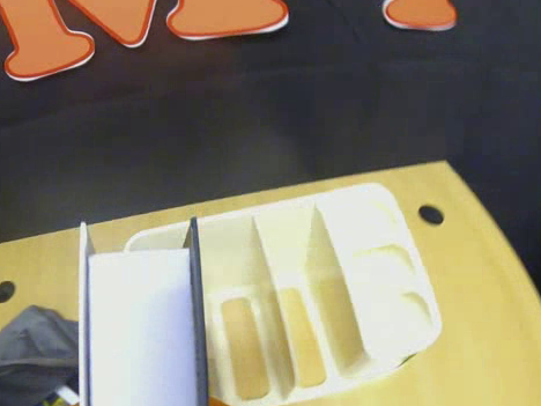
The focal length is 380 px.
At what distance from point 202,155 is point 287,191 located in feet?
0.71

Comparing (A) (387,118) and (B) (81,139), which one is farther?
(A) (387,118)

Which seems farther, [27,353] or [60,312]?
[60,312]

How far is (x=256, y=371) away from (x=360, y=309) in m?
0.19

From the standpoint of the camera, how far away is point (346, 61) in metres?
0.51

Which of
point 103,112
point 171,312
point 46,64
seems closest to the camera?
point 171,312

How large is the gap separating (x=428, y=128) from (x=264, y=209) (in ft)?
1.48

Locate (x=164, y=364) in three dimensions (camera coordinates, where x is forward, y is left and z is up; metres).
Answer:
(0.106, 0.031, -0.060)

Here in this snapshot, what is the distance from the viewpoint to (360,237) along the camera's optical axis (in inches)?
18.00

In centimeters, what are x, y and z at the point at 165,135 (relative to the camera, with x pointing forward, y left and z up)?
(53.7, 15.2, 11.7)

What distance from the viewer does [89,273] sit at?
11.5cm

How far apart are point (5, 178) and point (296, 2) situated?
0.54 m

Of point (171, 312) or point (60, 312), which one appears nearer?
point (171, 312)

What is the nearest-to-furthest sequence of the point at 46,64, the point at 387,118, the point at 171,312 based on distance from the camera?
the point at 171,312, the point at 46,64, the point at 387,118

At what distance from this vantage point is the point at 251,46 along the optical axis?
444 mm

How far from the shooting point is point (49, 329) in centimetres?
45.9

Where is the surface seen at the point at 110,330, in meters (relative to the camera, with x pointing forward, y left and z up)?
(0.107, 0.051, -0.048)

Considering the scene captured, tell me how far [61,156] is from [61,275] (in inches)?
10.95

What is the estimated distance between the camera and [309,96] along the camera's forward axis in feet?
1.80

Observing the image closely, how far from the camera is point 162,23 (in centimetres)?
37.5

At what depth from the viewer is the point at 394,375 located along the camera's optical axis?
471 millimetres

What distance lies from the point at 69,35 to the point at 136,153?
253mm

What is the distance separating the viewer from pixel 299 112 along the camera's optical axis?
0.58 metres
